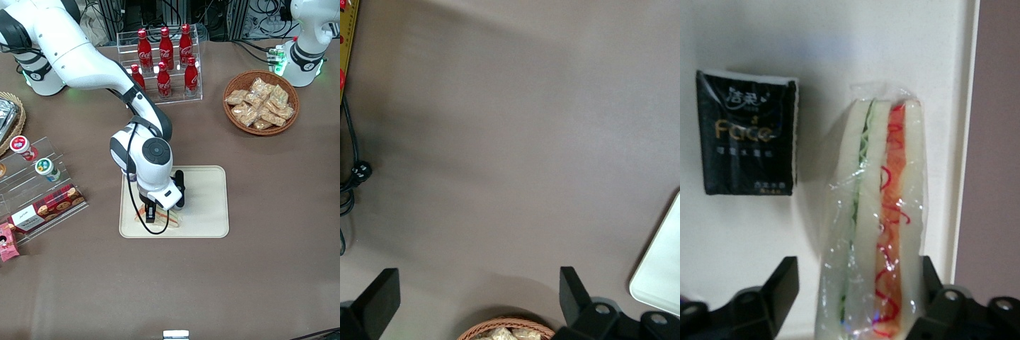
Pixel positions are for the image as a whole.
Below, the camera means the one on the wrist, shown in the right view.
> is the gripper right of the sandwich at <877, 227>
Nope
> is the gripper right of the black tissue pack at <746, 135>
Yep
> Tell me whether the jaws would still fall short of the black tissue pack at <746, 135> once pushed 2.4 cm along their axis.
Nope
